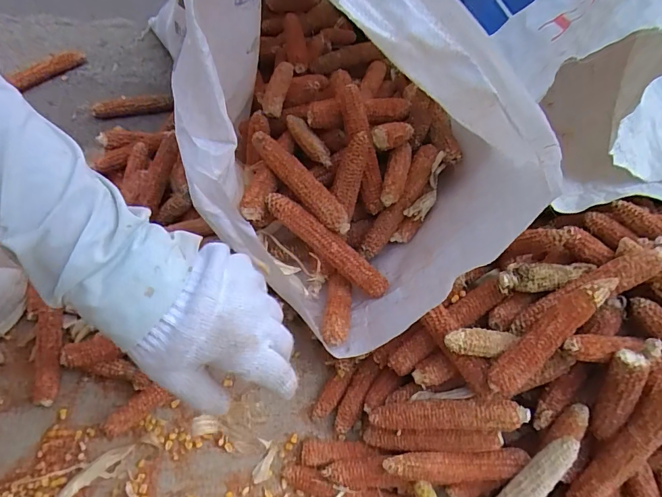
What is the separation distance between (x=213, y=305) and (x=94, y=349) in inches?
14.75

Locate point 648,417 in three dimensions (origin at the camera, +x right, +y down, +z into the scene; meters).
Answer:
(0.318, 0.170, 0.428)

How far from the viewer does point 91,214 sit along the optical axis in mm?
255

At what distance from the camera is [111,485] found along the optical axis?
52.4 cm

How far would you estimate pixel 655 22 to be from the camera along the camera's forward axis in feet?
1.307

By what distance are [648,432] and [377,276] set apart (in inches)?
12.23

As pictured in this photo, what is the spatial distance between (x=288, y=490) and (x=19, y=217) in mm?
444

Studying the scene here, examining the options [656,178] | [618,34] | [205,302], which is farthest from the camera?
[656,178]

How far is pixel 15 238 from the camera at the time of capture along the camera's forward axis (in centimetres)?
24.0

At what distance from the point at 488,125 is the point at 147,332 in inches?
12.67

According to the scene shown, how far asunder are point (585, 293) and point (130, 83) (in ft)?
3.014

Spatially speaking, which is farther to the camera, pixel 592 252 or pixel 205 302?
pixel 592 252

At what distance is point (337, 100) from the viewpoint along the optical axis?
55.2cm

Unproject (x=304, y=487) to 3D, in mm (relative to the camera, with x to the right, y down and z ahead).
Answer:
(-31, 286, 510)

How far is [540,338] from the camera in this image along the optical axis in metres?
0.430

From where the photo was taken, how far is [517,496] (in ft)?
1.475

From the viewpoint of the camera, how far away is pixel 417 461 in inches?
18.21

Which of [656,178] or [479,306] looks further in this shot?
[656,178]

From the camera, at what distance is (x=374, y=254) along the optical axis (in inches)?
20.70

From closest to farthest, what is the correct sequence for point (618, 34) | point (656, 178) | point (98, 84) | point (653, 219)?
point (618, 34) → point (653, 219) → point (656, 178) → point (98, 84)

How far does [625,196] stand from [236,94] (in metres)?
0.498

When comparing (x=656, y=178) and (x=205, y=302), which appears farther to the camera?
(x=656, y=178)

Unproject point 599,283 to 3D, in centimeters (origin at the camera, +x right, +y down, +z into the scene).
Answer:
(27.3, 3.6, 43.3)
